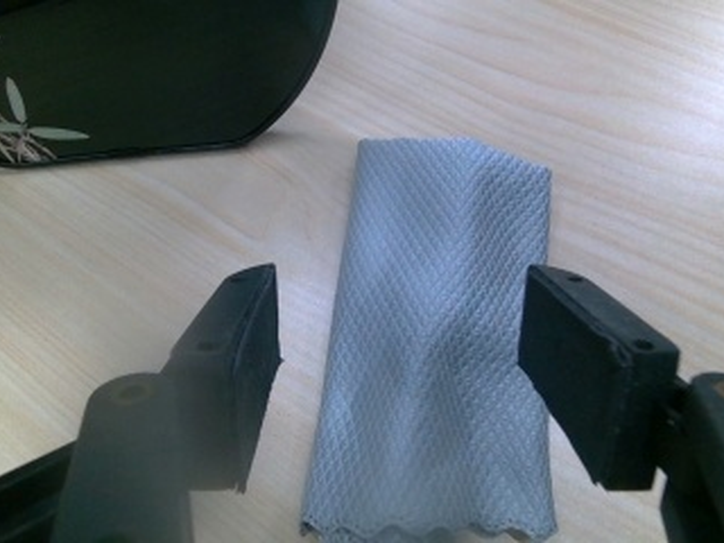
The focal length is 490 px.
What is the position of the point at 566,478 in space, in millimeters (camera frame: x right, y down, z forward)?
(62, 63, 149)

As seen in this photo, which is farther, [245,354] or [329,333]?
[329,333]

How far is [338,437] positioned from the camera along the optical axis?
0.14 meters

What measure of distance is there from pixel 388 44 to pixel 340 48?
2.1cm

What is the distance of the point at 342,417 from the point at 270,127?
11.2 centimetres

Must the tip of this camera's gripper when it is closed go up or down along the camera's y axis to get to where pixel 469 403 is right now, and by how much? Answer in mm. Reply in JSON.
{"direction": "down", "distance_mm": 33}

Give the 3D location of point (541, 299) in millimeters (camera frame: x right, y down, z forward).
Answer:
(34, 5, 94)

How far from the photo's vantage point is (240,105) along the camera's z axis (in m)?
0.18

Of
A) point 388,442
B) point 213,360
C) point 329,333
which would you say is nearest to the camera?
point 213,360

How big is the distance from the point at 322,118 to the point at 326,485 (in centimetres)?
14.1

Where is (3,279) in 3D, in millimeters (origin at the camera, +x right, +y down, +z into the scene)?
(-133, 3, 179)

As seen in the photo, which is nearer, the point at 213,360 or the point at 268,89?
the point at 213,360

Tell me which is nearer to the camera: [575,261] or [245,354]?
[245,354]

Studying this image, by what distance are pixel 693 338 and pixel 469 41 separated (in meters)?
0.15

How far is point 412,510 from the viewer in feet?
0.41

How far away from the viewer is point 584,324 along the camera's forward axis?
0.08 meters

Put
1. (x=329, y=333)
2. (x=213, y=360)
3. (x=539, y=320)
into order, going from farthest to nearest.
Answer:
(x=329, y=333) → (x=539, y=320) → (x=213, y=360)

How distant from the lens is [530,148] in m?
0.20

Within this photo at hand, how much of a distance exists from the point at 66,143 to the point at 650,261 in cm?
22.3

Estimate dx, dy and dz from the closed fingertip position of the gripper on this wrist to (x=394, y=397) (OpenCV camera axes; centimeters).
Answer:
(0.1, 2.8, 2.4)

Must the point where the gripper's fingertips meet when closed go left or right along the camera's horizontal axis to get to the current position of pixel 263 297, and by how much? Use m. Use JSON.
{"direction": "left", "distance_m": 0.026}

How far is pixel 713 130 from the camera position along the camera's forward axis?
0.651 ft

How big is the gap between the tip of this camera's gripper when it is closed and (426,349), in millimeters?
35

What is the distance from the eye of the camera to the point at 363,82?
0.693 ft

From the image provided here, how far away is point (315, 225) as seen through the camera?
0.607ft

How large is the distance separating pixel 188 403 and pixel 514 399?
11.0cm

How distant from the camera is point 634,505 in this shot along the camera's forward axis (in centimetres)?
14.6
